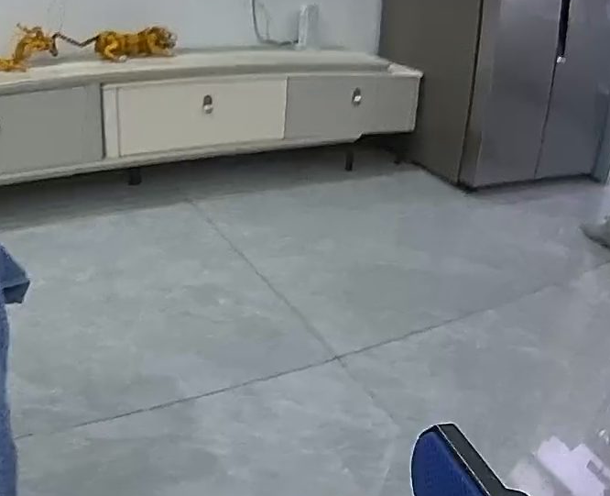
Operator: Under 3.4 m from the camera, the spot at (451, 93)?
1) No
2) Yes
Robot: 2)
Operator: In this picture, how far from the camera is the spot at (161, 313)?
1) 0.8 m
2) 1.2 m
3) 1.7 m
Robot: 2)
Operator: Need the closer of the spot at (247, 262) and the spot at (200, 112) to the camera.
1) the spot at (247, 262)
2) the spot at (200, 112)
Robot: 1)
